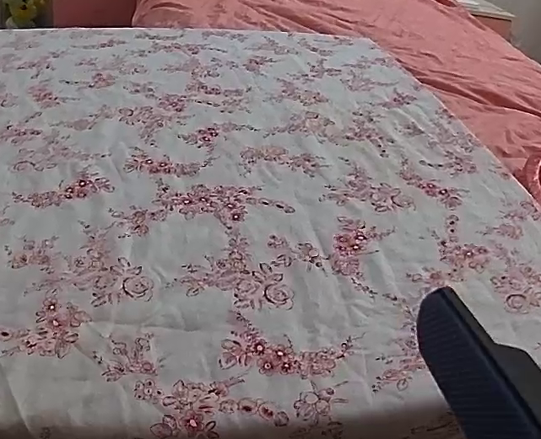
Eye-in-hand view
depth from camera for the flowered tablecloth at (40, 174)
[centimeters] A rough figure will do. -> 35 centimeters
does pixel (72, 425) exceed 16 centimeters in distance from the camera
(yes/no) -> yes
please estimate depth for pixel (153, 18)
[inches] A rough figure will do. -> 67 inches
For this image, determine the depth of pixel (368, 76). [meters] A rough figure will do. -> 0.60 meters
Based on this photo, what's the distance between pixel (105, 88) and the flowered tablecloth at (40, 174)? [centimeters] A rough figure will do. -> 17 centimeters
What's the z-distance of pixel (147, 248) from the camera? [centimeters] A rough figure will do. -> 31 centimeters
